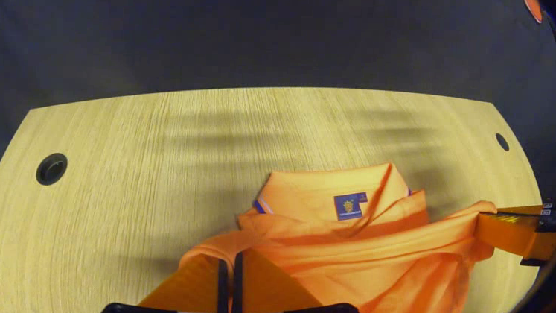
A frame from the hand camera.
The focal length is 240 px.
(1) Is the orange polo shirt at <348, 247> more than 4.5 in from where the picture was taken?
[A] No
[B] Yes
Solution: B
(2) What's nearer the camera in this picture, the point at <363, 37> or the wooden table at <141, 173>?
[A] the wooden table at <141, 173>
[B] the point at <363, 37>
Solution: A
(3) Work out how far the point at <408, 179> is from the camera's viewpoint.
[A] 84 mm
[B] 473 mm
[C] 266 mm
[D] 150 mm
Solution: C
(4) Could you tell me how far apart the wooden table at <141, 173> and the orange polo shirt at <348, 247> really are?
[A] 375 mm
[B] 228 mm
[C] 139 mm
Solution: B
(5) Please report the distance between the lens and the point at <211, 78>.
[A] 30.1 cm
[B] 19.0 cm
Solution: A
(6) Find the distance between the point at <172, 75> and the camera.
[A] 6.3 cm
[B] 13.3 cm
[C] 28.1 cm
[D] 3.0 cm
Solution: C
